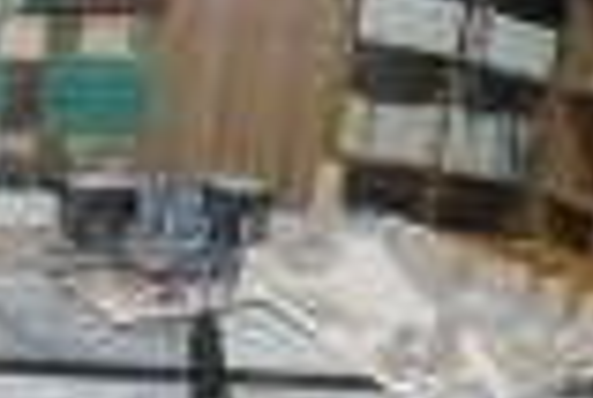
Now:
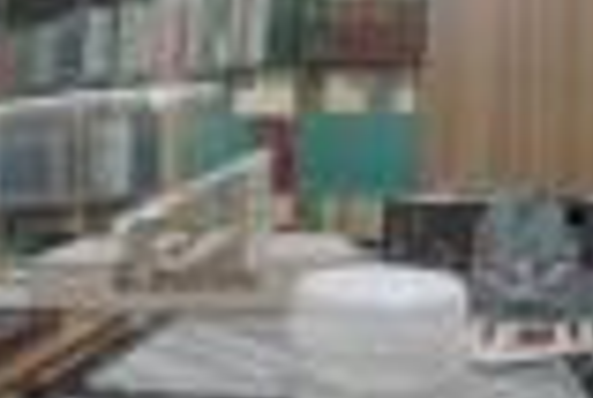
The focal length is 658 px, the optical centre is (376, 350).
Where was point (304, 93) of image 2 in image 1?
[56, 37]
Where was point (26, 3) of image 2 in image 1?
out of view
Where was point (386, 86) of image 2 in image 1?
[136, 30]
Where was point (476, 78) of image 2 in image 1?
[214, 28]
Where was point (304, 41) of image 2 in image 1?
out of view
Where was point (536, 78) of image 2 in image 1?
[271, 30]
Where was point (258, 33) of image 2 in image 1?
out of view
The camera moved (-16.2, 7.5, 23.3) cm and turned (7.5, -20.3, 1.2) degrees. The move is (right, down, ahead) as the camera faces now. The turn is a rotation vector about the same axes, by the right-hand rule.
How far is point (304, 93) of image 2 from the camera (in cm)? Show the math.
Match in image 1: (56, 37)
Lens distortion: too large to triangulate
Estimated depth ≈ 232.8 cm
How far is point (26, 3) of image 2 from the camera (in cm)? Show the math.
Match in image 1: out of view, so can't triangulate
Estimated depth ≈ 222.6 cm
